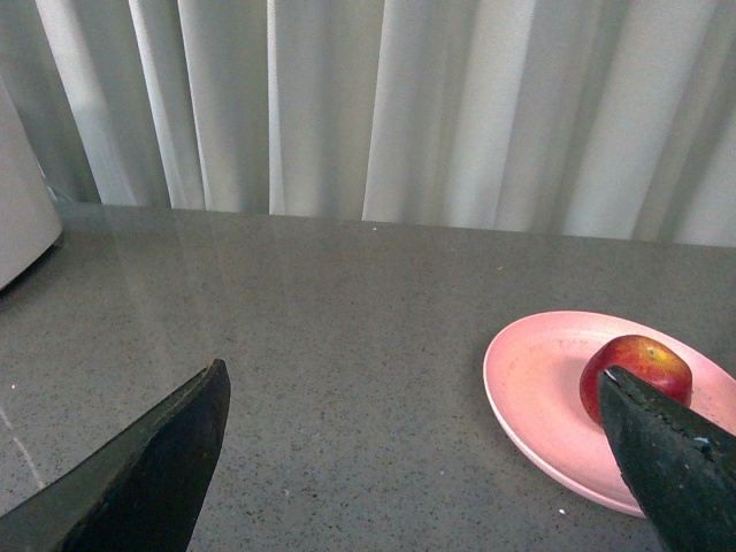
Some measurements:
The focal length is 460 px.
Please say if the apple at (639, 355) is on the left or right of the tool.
Looks like right.
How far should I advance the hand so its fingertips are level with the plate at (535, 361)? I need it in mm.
281 millimeters ahead.
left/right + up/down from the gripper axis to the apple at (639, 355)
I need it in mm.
Move the gripper 208 millimeters right and 162 millimeters down.
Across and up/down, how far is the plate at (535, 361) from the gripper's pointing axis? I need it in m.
It's 0.160 meters right and 0.229 meters down.
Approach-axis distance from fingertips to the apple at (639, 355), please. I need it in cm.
The apple at (639, 355) is 20.6 centimeters ahead.
